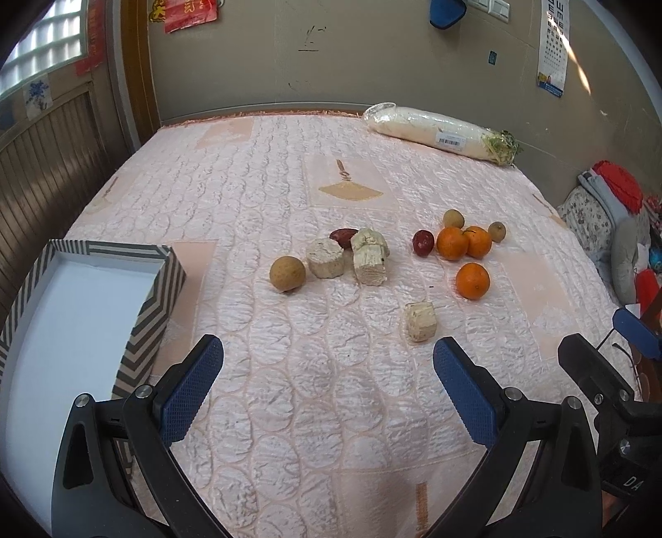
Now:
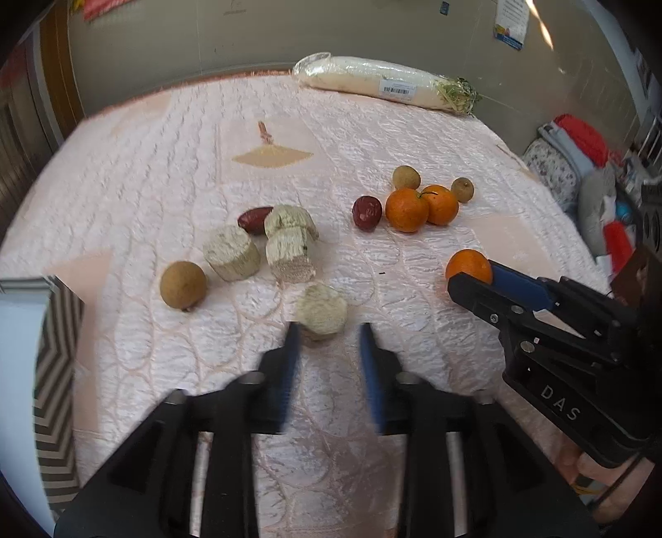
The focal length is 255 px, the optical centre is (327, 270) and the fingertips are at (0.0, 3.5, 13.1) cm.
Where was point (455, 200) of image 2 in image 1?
[489, 239]
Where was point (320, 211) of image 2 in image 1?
[388, 238]
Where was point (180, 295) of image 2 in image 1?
[289, 278]
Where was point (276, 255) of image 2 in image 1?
[362, 262]
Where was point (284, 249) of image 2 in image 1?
[369, 258]
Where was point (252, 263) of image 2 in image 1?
[340, 267]
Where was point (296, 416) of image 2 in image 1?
[363, 376]
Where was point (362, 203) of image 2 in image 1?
[420, 235]
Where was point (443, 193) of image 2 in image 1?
[480, 232]
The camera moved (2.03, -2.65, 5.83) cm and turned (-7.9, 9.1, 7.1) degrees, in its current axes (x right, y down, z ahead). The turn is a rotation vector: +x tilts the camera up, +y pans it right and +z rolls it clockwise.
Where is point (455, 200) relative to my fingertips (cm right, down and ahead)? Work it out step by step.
Same point in image 1: (489, 239)
Lens distortion: too large to triangulate
Estimated depth: about 18.2 cm
Right of the camera: about 10.3 cm
Down from the camera: about -5.6 cm
From the fingertips = (right, down, depth) - fingertips = (10.3, -5.6, 18.2) - (0.0, 3.5, 13.1) = (10.3, -9.1, 5.1) cm
Would closing now pinch that exact spot? no
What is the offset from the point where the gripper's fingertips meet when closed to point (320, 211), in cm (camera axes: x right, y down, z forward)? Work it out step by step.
Same point in image 1: (388, 238)
Lens distortion: too large to triangulate
Estimated depth: about 18.7 cm
Right of the camera = (x - centre x) * depth / focal length = (320 - 327) * 18.7 / 255 = -0.5 cm
Down from the camera = (y - centre y) * depth / focal length = (211 - 270) * 18.7 / 255 = -4.3 cm
From the fingertips = (right, down, depth) - fingertips = (-0.5, -4.3, 18.7) - (0.0, 3.5, 13.1) = (-0.5, -7.8, 5.6) cm
Would closing now pinch that exact spot? no
